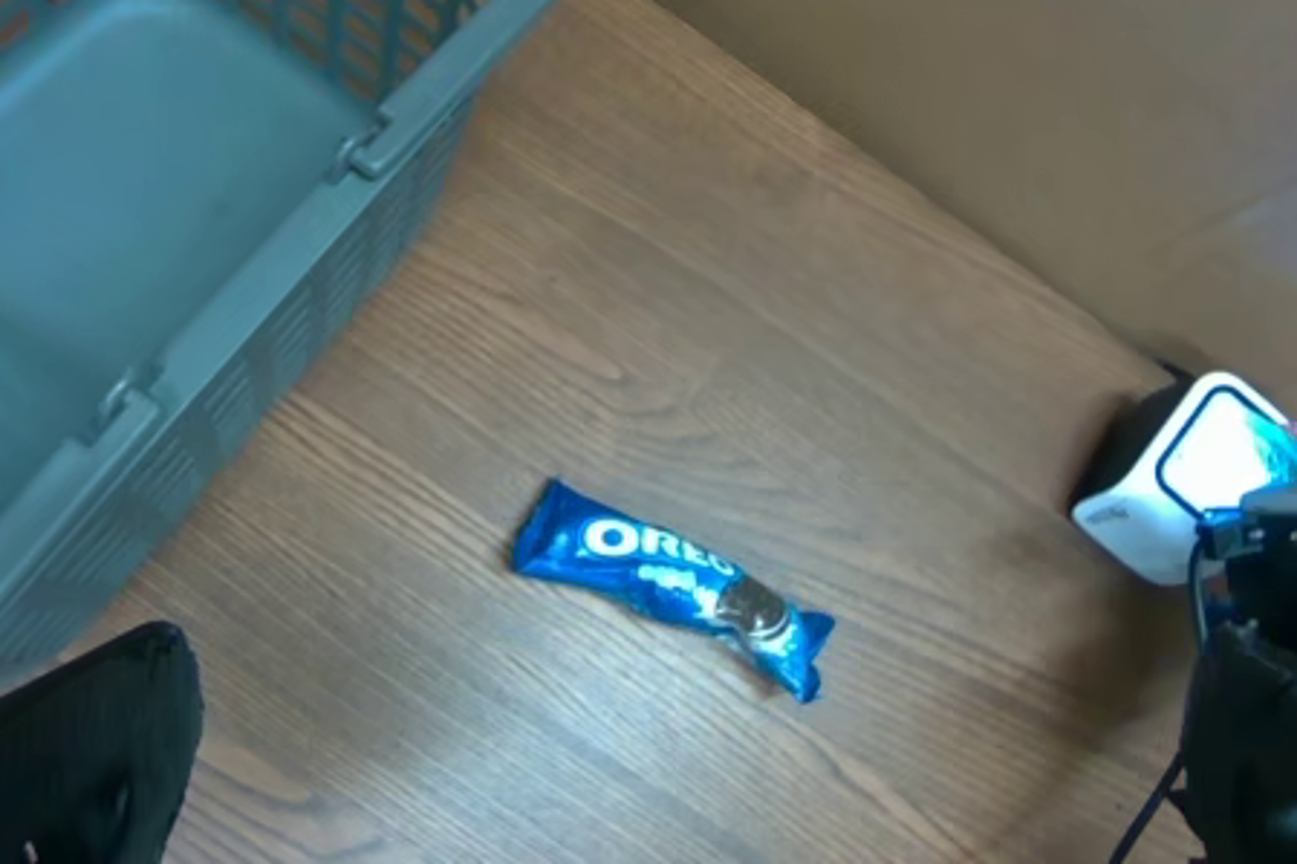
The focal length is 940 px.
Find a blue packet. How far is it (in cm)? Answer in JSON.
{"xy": [590, 547], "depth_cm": 51.5}
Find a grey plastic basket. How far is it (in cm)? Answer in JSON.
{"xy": [134, 39], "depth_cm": 54.8}
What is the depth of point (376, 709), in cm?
49.0
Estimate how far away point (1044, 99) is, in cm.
59.6
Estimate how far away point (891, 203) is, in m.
0.691
